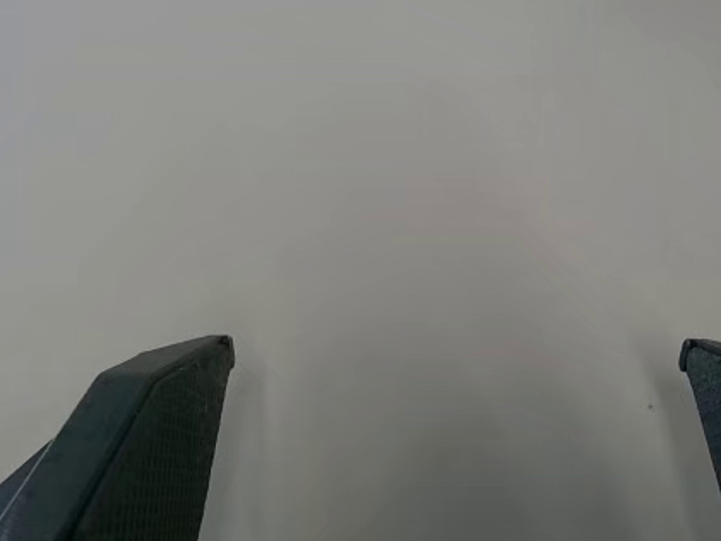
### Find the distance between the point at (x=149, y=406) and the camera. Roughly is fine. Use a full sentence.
The point at (x=149, y=406) lies at roughly 7 cm from the camera.

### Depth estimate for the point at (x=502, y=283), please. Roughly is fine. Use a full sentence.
The distance from the camera to the point at (x=502, y=283) is 13 cm.

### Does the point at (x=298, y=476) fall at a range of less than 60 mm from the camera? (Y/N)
N

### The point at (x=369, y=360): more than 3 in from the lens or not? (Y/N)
Y

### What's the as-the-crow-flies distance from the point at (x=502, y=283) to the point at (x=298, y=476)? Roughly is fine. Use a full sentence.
Measured point to point, the point at (x=502, y=283) and the point at (x=298, y=476) are 5 cm apart.

